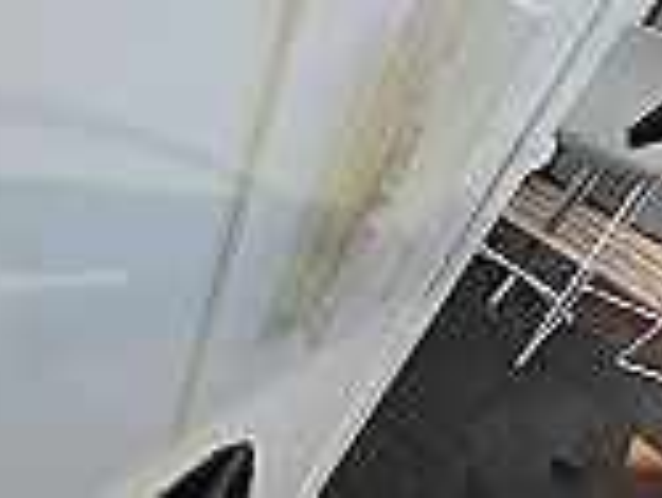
Q1. Compare the depth of the spot at <484, 336> and the chair at <632, 92>; which is closer to the camera? Answer in a sentence.
A1. The nearer to the camera, of the spot at <484, 336> and the chair at <632, 92>, is the chair at <632, 92>.

Q2. Which has the larger distance to the camera, the spot at <611, 113> or the spot at <193, 426>? Answer in a sentence.
A2. In this photo, of the spot at <611, 113> and the spot at <193, 426>, the more distant one is the spot at <611, 113>.

Q3. Give the depth of the spot at <383, 447> relative to the camera. Answer in a sentence.
A3. Along the camera's viewing axis, the spot at <383, 447> is 1.30 metres out.

